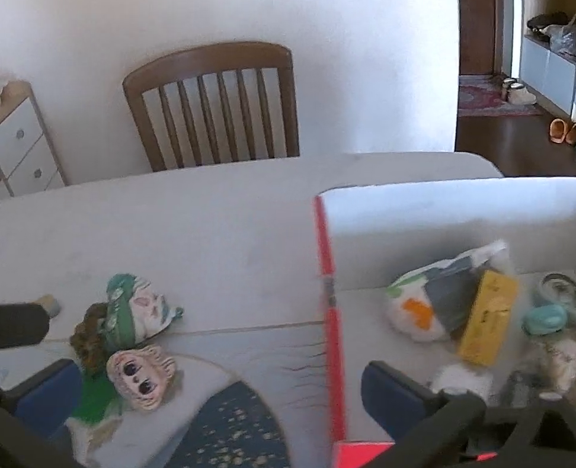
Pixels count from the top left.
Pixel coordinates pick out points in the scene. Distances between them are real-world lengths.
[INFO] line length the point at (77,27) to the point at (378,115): 87.2 centimetres
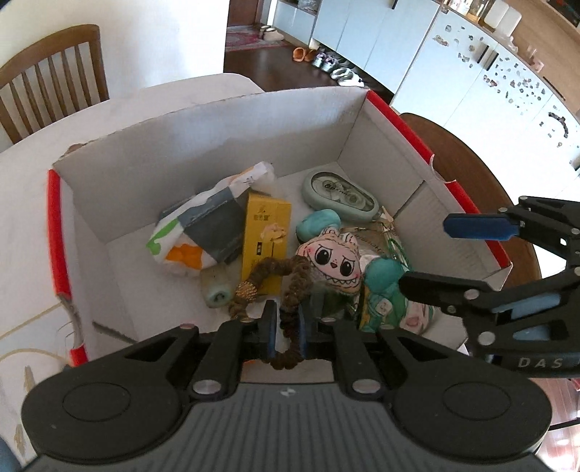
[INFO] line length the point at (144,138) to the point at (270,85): 184.7 centimetres
